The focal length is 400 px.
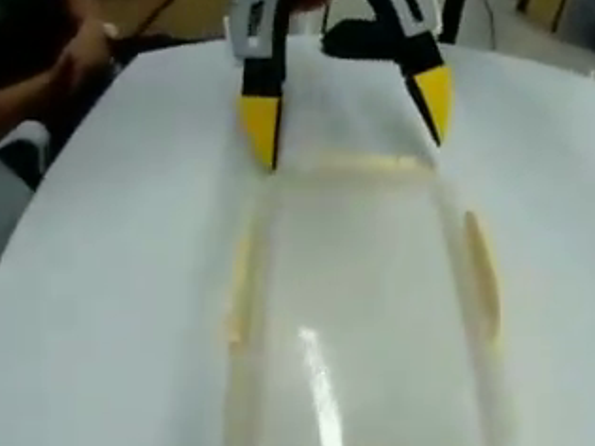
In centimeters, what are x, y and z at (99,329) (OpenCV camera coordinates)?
(-9.6, 4.5, 17.0)

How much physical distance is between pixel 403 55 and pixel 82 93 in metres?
0.638

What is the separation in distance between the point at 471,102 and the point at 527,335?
0.240 meters

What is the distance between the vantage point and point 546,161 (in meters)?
0.266

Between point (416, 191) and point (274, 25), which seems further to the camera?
point (416, 191)

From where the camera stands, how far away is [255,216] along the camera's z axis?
0.218 meters

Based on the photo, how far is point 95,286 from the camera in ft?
0.620

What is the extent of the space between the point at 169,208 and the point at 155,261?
0.040 meters

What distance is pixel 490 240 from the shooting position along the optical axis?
0.202 metres

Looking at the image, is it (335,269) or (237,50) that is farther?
(237,50)

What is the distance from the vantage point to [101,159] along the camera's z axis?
275mm

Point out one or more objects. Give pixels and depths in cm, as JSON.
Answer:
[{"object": "container", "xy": [350, 337], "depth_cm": 16.2}]

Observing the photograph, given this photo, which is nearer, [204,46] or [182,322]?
[182,322]

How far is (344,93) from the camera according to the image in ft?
1.074

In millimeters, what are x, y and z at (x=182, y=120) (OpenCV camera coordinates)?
(-93, -85, 305)

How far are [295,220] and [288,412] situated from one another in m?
0.104

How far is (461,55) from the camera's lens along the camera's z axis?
0.430 meters

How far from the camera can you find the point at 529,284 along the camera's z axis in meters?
0.180
